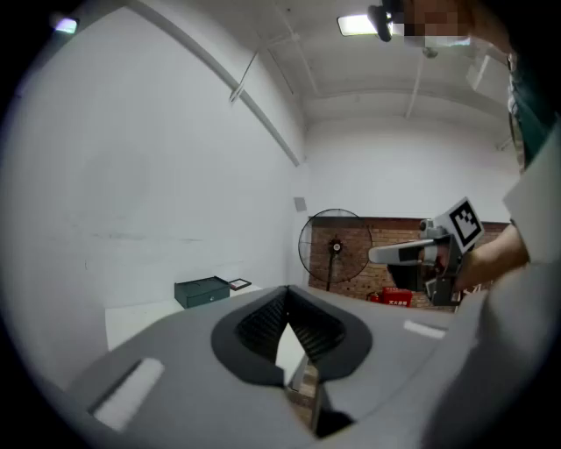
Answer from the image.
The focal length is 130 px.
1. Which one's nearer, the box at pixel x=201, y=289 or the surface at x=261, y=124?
box at pixel x=201, y=289
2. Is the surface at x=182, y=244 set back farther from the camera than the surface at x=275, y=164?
no
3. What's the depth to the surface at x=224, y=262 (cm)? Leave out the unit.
76.8
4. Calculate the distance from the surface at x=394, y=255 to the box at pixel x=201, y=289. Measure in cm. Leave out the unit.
69.1
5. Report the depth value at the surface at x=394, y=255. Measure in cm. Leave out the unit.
15.5
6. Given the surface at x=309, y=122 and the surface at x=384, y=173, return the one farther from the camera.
surface at x=309, y=122
